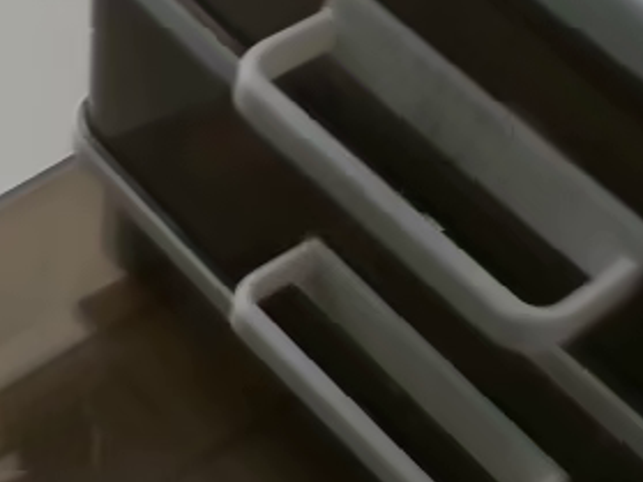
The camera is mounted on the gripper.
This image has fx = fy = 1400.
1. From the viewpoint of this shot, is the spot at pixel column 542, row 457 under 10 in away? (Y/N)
N
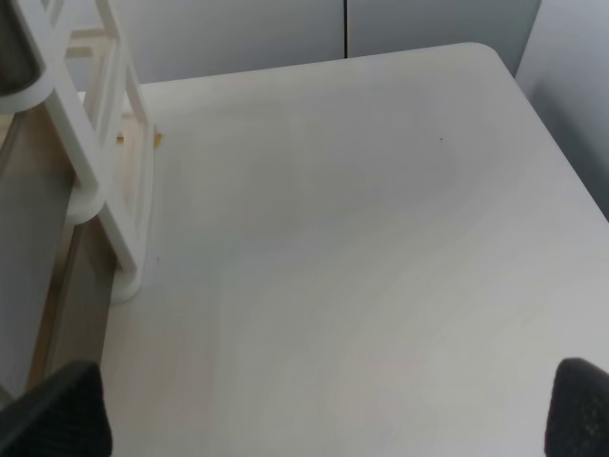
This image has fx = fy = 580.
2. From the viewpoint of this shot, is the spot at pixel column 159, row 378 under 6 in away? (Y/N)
N
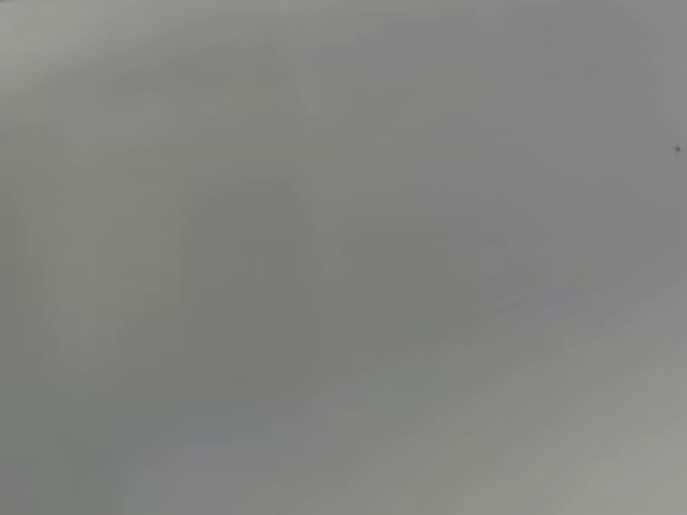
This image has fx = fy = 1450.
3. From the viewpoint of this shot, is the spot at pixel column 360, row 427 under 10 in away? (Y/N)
N
